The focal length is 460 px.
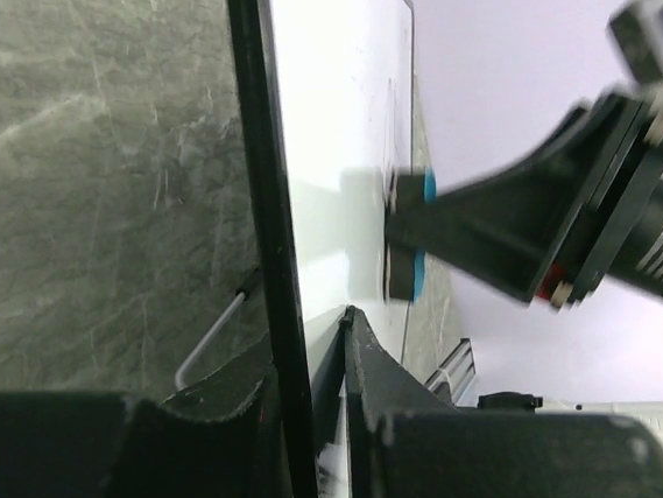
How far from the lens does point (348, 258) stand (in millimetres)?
143

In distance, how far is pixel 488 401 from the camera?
550mm

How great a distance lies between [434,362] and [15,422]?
2.244 feet

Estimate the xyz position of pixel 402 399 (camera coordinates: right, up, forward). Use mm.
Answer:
(12, -26, 77)

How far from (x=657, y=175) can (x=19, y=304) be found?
0.278m

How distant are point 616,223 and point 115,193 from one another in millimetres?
249

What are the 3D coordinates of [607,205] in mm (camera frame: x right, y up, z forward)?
(120, 19, 195)

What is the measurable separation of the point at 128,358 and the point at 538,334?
73.0 centimetres

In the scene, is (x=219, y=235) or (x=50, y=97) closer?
(x=50, y=97)

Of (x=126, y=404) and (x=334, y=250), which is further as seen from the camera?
(x=334, y=250)

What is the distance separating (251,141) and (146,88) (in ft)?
0.811

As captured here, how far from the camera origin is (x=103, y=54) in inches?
10.28

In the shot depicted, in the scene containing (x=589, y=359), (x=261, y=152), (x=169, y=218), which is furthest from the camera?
(x=589, y=359)

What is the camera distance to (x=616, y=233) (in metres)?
0.189

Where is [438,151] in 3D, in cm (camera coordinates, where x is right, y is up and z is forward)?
(19.9, 18.1, 84.7)

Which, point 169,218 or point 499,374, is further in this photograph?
point 499,374

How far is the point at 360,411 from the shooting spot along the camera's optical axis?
0.069 m

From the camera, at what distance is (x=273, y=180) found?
7.6 cm

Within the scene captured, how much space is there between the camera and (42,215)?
21.9cm

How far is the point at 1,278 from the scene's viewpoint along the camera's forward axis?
19.9 cm

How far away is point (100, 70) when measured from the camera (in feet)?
0.846

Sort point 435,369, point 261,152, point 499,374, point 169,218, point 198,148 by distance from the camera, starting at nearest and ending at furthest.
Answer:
1. point 261,152
2. point 169,218
3. point 198,148
4. point 435,369
5. point 499,374

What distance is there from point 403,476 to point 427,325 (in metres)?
0.654
